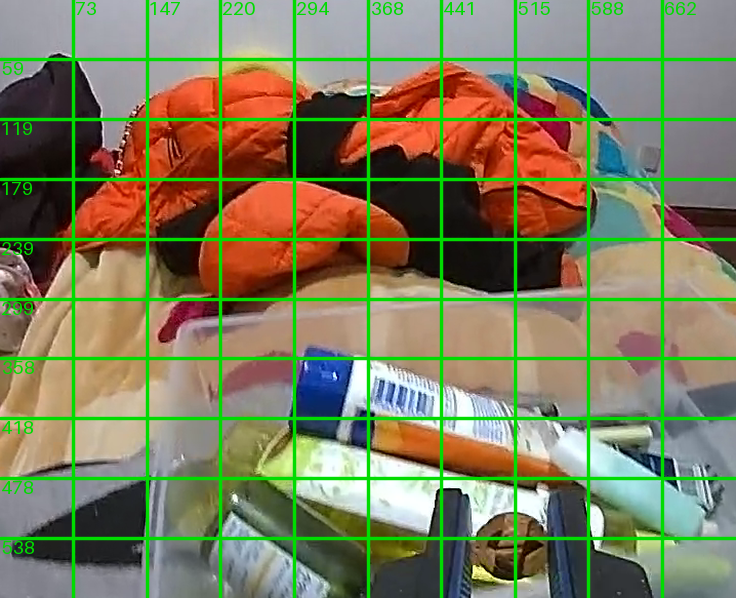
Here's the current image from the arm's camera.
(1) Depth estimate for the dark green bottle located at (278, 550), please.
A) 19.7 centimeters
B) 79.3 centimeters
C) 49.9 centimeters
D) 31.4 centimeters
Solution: A
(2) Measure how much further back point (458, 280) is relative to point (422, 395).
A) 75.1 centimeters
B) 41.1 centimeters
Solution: B
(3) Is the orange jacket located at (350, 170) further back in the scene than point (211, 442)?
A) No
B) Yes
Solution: B
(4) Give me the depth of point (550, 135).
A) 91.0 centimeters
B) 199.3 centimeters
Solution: A
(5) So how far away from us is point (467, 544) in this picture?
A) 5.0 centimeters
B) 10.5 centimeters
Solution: B
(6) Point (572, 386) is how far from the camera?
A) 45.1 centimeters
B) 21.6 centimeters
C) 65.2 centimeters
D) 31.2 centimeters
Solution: D
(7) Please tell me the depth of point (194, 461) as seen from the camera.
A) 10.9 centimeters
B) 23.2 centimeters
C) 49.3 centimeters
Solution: B
